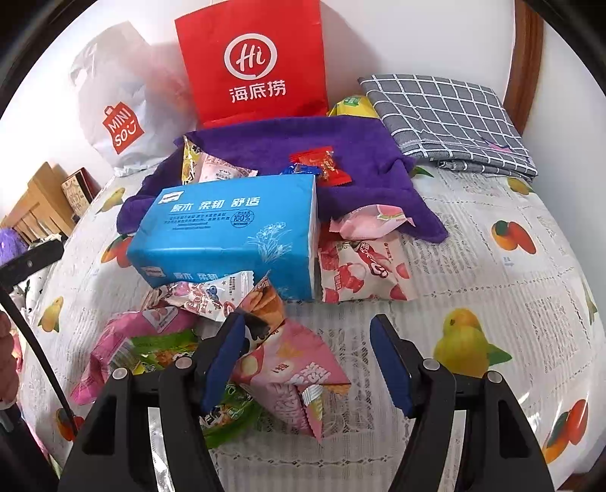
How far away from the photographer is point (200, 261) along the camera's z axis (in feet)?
0.485

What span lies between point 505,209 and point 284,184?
291 mm

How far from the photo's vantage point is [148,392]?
0.057 metres

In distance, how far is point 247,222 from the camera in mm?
149

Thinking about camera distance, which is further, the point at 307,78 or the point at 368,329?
the point at 307,78

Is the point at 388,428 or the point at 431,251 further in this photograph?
the point at 431,251

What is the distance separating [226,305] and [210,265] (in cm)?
3.0

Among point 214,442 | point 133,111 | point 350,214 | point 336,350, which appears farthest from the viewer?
point 133,111

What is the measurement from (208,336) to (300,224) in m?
0.111

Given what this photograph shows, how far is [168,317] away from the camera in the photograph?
145mm

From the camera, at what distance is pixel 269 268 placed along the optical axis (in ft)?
0.485

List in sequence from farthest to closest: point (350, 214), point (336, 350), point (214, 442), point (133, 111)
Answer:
1. point (133, 111)
2. point (350, 214)
3. point (336, 350)
4. point (214, 442)

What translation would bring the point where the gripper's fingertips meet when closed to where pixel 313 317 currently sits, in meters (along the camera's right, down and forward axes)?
(0.003, 0.008, 0.040)

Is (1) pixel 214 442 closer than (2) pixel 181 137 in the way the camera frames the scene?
Yes

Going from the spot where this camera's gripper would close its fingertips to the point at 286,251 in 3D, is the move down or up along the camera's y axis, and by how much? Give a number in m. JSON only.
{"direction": "up", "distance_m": 0.040}

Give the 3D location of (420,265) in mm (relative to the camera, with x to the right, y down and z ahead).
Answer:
(99, 7, 189)

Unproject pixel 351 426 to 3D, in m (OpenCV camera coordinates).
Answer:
(0.027, 0.106, 0.117)

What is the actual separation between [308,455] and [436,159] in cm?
35.4

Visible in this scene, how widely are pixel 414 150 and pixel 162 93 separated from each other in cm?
42.1

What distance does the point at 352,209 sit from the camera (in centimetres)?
20.6

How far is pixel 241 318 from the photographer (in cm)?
10.7

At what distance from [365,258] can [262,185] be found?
3.83 inches

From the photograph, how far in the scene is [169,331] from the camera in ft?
0.460

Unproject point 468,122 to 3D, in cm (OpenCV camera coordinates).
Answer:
(30.0, -25.4, 30.5)

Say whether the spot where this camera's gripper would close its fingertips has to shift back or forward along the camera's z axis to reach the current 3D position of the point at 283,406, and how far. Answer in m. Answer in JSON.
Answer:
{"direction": "back", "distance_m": 0.030}

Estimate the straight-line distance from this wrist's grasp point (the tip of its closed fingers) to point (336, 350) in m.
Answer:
0.041

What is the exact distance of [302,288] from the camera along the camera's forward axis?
0.537 feet
